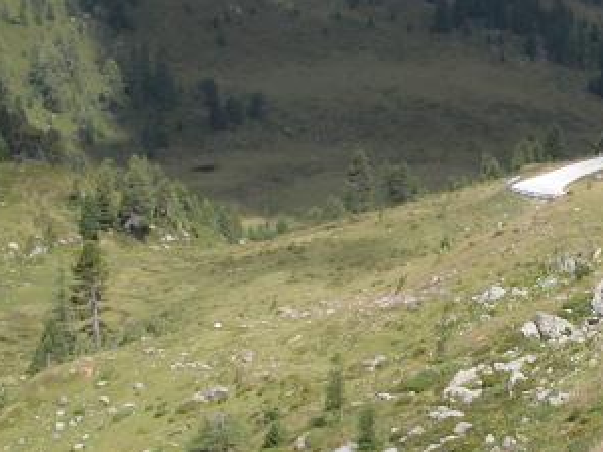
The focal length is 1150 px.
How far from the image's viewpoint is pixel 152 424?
62.8m

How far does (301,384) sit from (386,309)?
42.3ft

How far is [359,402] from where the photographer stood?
5272 cm

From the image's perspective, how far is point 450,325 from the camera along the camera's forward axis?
6175 centimetres

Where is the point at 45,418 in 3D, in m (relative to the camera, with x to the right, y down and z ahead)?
(-14.64, 11.22, 68.59)

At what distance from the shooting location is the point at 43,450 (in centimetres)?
6363

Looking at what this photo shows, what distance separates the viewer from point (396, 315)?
69.4 metres

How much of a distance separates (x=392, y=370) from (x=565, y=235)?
71.2 feet

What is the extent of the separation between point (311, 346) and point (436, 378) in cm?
1936

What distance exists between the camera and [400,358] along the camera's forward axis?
59.6 metres

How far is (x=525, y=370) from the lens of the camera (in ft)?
162

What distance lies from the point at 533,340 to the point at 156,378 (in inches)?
1071

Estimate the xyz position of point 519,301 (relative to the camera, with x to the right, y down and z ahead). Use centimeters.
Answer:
(1201, 416, 6233)

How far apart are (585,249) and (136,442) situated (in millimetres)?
28220

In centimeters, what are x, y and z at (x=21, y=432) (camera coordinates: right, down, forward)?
(-1569, 1178, 6724)

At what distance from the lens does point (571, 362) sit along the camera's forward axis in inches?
1934

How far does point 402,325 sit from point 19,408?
2379 cm

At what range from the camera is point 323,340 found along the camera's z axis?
70743 millimetres
